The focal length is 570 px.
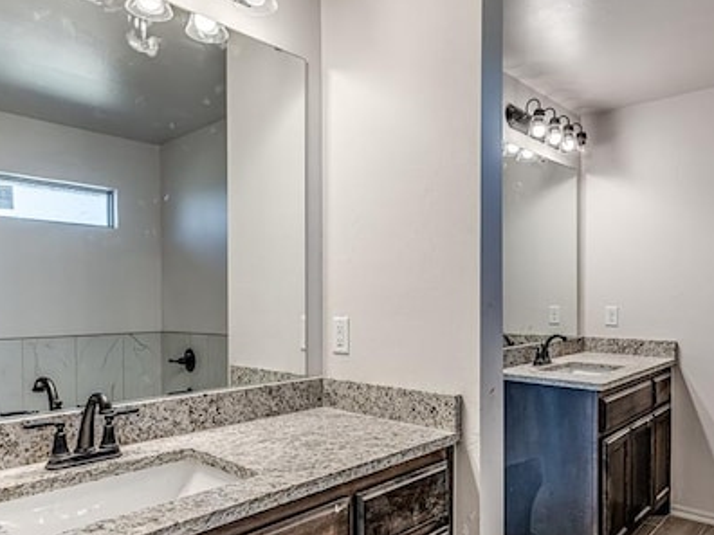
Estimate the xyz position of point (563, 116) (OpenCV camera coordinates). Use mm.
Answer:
(1286, -930, 3550)

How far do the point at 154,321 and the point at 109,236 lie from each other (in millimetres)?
272

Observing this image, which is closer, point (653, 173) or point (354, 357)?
point (354, 357)

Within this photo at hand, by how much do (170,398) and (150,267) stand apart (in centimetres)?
40

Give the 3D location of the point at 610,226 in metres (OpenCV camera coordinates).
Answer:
(1.61, -0.26, 3.55)

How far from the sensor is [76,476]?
1.31 metres

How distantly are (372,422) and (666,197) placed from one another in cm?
255

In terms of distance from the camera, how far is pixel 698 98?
10.6ft

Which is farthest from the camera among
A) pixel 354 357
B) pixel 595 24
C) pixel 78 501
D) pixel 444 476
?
pixel 595 24

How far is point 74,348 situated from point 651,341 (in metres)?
3.09

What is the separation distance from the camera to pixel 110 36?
167cm

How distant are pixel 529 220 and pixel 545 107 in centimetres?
75

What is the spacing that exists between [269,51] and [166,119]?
17.1 inches

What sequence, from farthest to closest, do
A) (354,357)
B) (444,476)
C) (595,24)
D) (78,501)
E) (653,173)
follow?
1. (653,173)
2. (595,24)
3. (354,357)
4. (444,476)
5. (78,501)

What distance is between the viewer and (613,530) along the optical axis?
2.54 metres

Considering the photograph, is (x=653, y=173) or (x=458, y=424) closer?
(x=458, y=424)

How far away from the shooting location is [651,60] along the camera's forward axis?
285 centimetres

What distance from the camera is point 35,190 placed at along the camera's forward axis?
5.12 feet

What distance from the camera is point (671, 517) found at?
315 cm

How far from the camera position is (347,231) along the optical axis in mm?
1992

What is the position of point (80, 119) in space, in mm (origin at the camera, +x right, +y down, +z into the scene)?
(-748, -396, 1651)

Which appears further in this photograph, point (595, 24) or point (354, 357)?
point (595, 24)

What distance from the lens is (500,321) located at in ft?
5.58
